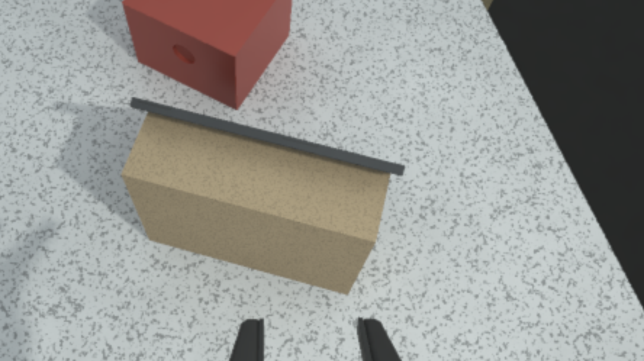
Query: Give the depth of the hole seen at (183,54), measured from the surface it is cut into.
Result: 0.3 centimeters.
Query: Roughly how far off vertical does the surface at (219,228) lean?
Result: 0 degrees.
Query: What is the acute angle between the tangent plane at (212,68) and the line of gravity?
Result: 0 degrees.
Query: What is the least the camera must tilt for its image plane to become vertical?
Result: 63 degrees.
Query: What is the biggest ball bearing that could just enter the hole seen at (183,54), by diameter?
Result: 1.7 centimeters.
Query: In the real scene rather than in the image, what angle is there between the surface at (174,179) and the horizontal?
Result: 1 degree.
